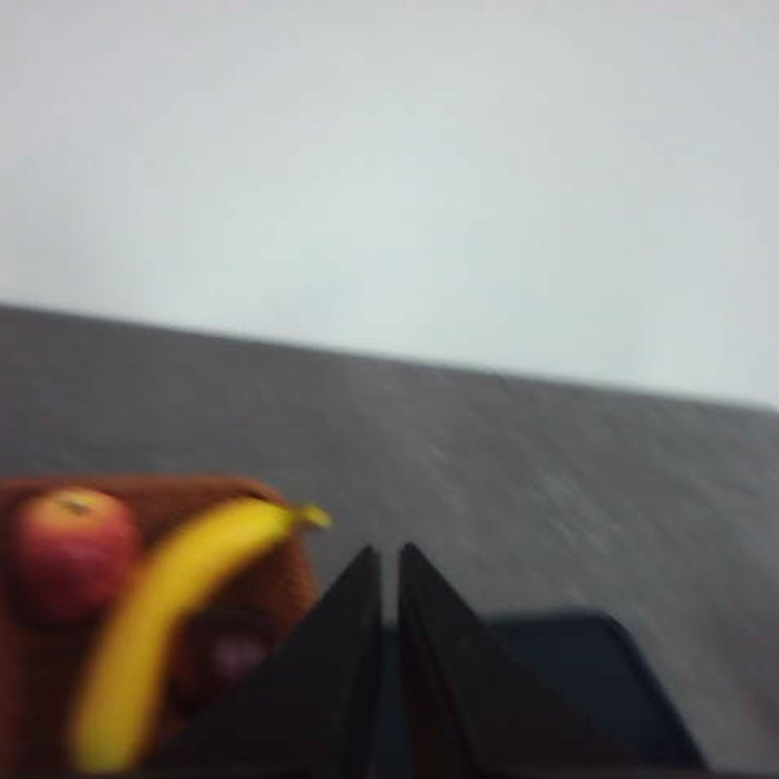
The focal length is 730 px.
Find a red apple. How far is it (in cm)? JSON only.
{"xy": [77, 536], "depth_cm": 41.6}
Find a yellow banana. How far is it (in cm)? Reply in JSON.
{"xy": [224, 539], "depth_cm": 46.8}
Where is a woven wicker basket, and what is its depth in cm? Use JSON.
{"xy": [8, 672], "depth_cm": 40.3}
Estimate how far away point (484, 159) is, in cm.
72.4
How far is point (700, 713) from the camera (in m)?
0.602
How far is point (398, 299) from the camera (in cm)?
79.7
